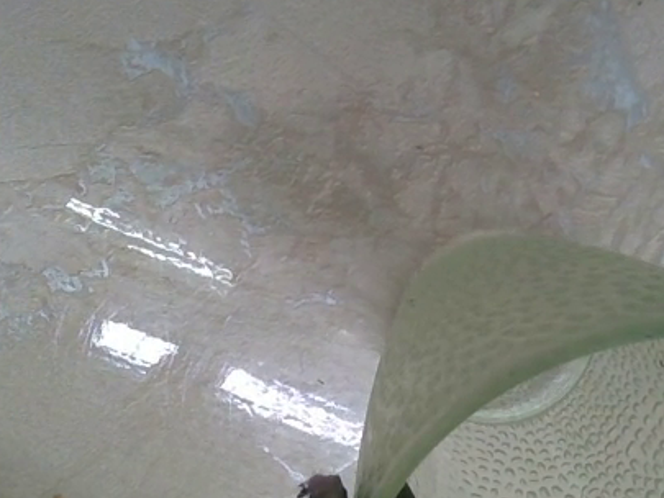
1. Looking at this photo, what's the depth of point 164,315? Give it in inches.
7.2 inches from the camera.
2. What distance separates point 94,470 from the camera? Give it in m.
That's 0.189 metres.
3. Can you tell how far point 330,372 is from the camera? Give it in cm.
The depth is 18.5 centimetres.
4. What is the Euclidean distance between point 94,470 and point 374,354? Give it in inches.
3.6 inches or so.
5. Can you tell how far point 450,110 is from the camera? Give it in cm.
17.3 centimetres, roughly.
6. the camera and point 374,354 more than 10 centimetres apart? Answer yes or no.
yes
